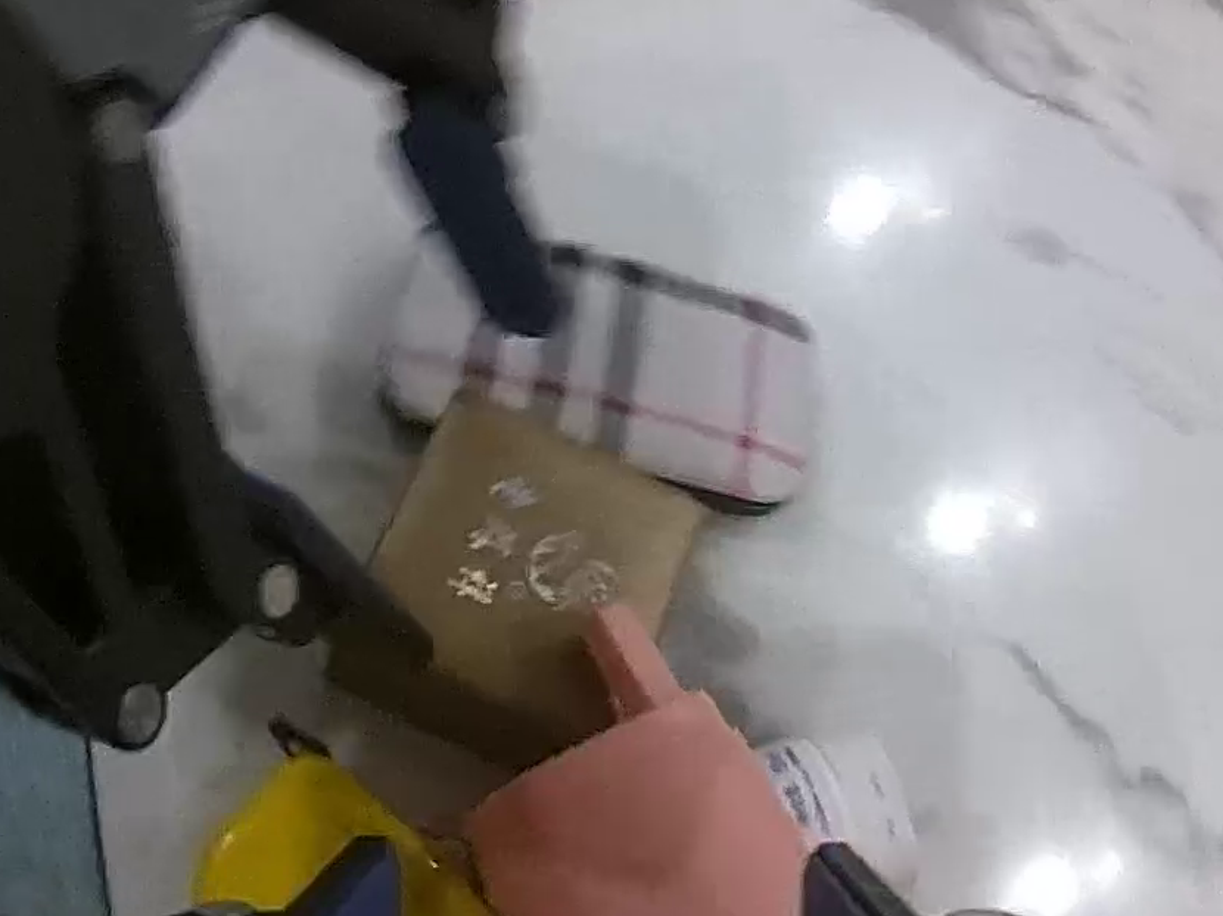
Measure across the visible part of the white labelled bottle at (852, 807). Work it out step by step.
True size: about 3.8 cm
Endpoints: (811, 739), (896, 880)
Size in the image = sqrt((896 - 811)^2 + (880 - 739)^2) = 165 px
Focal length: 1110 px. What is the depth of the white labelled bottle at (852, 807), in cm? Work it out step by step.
Depth = focal length * true size / size in the image = 1110 * 3.8 / 165 = 25.6 cm
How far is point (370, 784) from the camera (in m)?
0.233
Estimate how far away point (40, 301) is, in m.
0.098
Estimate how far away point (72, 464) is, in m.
0.105
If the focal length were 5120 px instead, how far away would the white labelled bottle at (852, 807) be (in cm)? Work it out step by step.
Depth = focal length * true size / size in the image = 5120 * 3.8 / 165 = 117.9 cm
